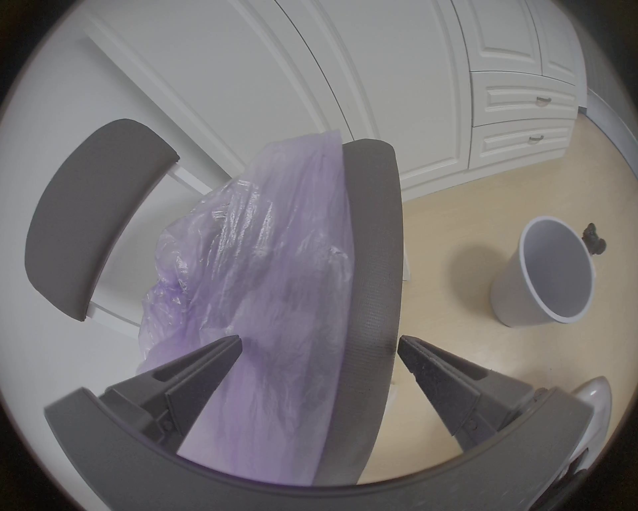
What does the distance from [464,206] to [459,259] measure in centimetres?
23.1

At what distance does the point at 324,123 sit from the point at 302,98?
0.290 ft

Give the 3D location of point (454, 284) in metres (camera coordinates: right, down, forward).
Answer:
(0.414, 0.085, 0.438)

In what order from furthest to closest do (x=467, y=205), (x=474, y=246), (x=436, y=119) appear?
(x=467, y=205), (x=474, y=246), (x=436, y=119)

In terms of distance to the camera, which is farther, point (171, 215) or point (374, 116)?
point (171, 215)

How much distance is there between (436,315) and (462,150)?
22.04 inches

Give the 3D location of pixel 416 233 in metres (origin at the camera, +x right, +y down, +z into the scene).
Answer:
(0.358, -0.085, 0.576)

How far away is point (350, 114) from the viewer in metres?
0.37

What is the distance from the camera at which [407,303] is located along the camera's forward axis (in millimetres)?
487

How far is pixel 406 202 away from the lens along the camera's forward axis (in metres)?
0.65

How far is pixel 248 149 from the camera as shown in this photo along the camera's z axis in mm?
434

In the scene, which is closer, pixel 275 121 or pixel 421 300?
pixel 275 121

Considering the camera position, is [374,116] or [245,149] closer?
[374,116]

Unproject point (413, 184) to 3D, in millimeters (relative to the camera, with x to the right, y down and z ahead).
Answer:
(352, -270, 567)

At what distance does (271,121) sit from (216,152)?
19.4 centimetres

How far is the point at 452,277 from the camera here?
450 mm

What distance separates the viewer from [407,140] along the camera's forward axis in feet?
1.40

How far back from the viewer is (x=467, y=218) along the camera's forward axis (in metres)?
0.50

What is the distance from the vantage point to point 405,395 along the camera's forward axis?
0.36 meters

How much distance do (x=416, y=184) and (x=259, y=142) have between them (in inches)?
22.19

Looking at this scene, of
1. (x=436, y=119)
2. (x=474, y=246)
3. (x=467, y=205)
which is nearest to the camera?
(x=436, y=119)

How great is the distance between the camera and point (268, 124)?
38.0cm

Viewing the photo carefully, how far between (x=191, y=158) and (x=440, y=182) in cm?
88.2
